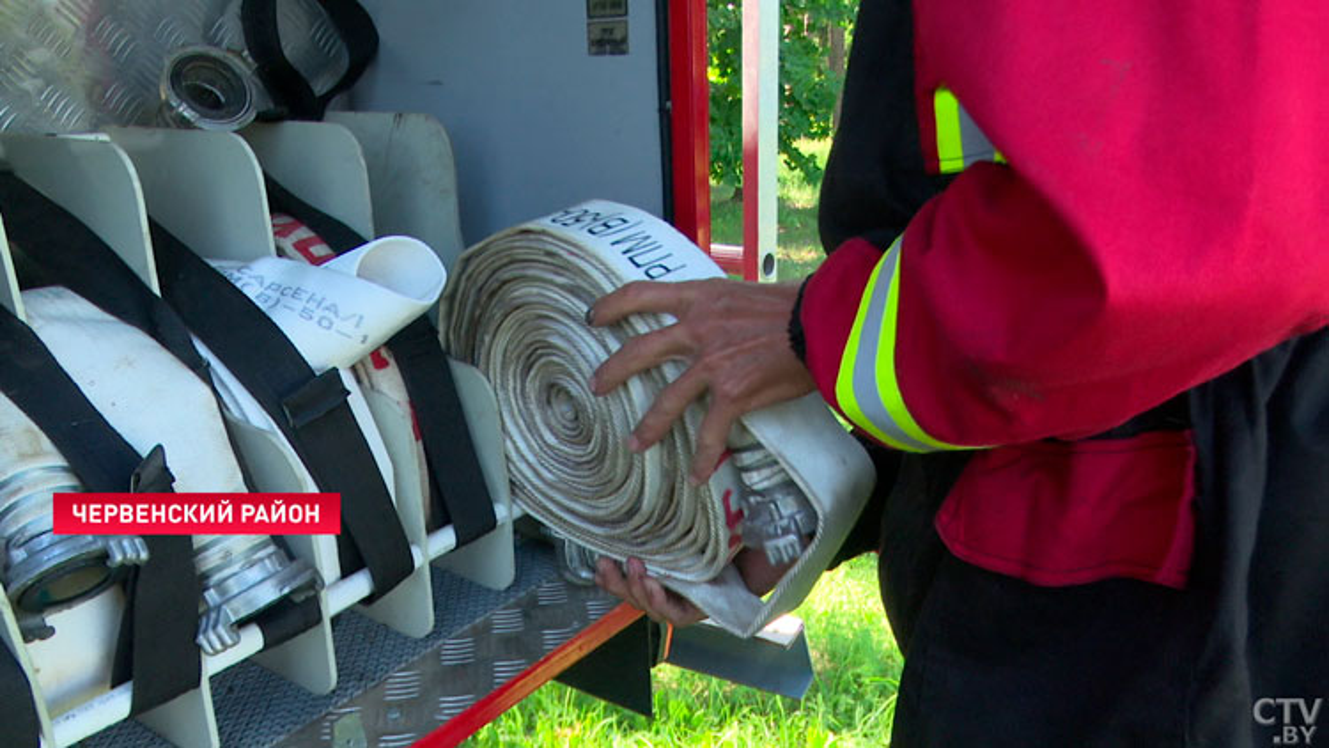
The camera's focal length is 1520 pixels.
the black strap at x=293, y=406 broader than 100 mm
no
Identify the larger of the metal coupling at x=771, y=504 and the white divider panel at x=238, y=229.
white divider panel
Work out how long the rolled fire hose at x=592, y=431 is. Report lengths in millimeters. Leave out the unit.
377
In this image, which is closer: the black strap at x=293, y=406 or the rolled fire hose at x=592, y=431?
black strap
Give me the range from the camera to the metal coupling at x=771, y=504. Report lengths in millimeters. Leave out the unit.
1125
